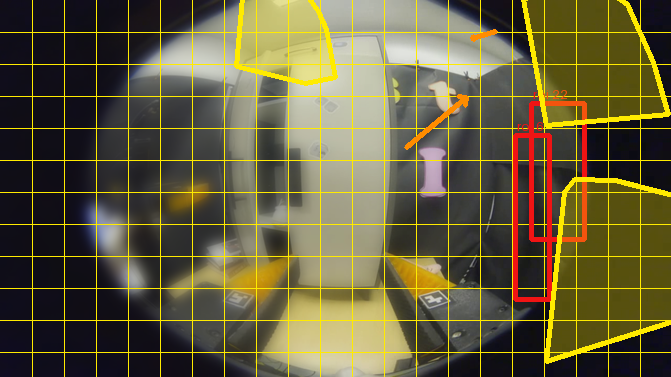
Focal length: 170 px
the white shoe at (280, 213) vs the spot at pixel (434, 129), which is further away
spot at pixel (434, 129)
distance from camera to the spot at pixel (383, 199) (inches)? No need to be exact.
14
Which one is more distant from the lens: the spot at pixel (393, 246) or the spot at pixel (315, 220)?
spot at pixel (393, 246)
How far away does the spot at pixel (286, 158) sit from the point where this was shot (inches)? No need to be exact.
12
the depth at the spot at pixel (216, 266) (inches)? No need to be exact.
21
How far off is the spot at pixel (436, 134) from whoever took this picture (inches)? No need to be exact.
28
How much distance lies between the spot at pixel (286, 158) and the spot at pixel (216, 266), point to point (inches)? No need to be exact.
26
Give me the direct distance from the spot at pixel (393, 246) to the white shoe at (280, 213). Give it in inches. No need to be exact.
27
